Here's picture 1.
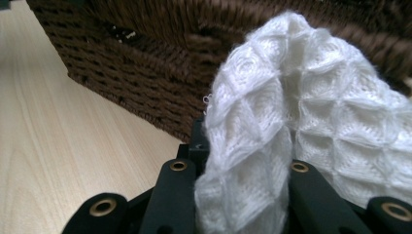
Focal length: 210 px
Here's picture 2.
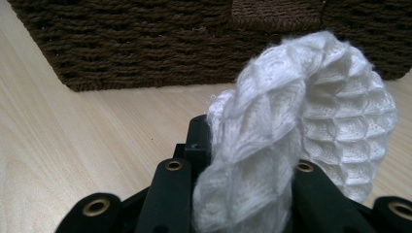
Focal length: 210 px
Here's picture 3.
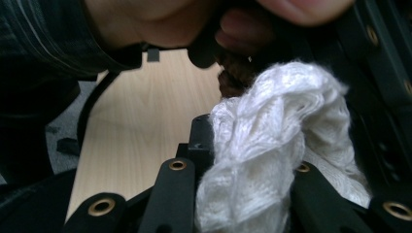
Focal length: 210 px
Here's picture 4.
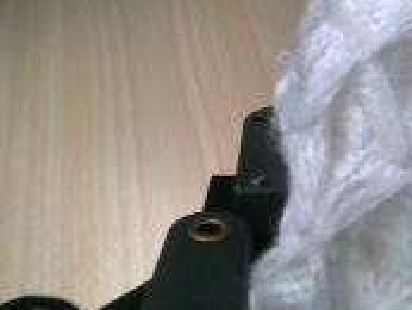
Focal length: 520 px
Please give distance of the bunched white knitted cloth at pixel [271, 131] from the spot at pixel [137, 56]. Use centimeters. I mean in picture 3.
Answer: 15.1 cm
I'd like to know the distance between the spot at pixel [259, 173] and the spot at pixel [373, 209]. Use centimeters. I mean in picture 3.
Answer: 3.2 cm
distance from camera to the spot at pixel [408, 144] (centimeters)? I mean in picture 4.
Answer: 6.0 cm
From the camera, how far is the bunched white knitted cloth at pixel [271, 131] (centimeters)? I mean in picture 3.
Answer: 6.0 cm
